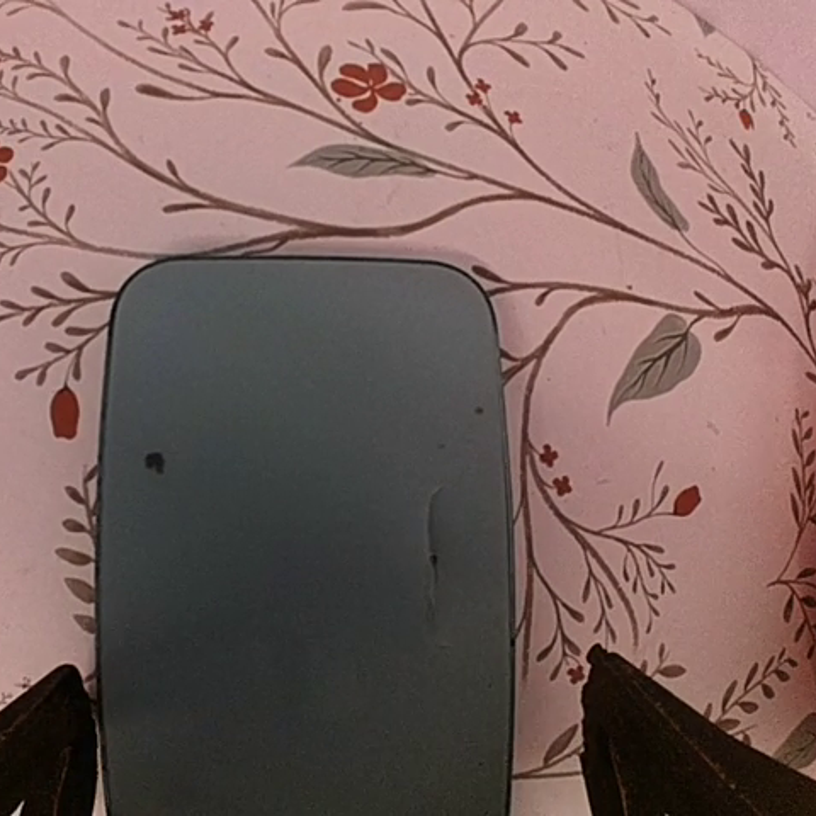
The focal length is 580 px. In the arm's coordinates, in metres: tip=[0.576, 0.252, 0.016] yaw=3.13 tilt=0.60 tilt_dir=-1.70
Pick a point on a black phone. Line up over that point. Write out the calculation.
Black phone: at (306, 565)
Going straight down, the gripper lands at: (337, 701)
Offset right in the picture ≈ -0.005 m
Offset up in the picture ≈ 0.025 m
Picture right, in the arm's axes = (cos(yaw), sin(yaw)) = (cos(3.13), sin(3.13)) = (-1.000, 0.012)
Picture up, in the arm's axes = (-sin(yaw), cos(yaw)) = (-0.012, -1.000)
Move = offset right * picture right + offset up * picture up = -0.005 * (-1.000, 0.012) + 0.025 * (-0.012, -1.000) = (0.005, -0.025) m
Target = tip + move = (0.576, 0.252) + (0.005, -0.025) = (0.581, 0.227) m
Distance to move = sqrt(0.005^2 + (-0.025)^2) = 0.025 m
Lined up before the move (within 0.02 m)? 0.025 >= 0.02, so no
